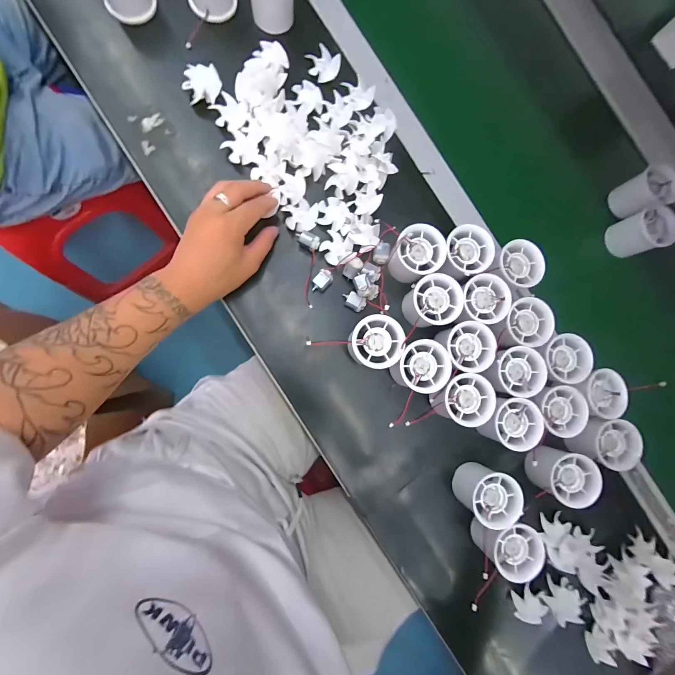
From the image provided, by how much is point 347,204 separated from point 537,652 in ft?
2.014

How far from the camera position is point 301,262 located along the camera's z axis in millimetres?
392

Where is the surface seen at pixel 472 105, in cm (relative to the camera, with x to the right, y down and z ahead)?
(24.9, -42.9, 58.8)

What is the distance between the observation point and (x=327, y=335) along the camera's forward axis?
391 millimetres

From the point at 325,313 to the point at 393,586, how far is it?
1.333ft

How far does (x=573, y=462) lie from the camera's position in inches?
14.06

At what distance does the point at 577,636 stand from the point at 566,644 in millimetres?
19

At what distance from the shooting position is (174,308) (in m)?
0.319

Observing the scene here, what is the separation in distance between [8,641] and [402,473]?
333mm

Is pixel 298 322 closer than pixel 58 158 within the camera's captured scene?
Yes

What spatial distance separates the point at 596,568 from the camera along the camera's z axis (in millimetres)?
385

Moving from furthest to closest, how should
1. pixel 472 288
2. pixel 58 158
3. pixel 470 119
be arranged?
pixel 470 119, pixel 58 158, pixel 472 288

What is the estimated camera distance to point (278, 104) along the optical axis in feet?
1.234

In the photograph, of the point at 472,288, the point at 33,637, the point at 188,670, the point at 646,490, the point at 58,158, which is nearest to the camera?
the point at 33,637

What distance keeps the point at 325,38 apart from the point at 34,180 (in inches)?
19.79

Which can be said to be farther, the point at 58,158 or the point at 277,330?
the point at 58,158

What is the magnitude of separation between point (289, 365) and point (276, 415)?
0.507 feet

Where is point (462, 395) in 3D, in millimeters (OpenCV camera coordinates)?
(137, 64, 351)

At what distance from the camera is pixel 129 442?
0.419 meters

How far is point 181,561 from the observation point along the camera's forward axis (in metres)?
0.196

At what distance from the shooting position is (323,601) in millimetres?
430

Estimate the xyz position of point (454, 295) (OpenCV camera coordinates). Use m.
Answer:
(0.132, -0.047, 0.357)
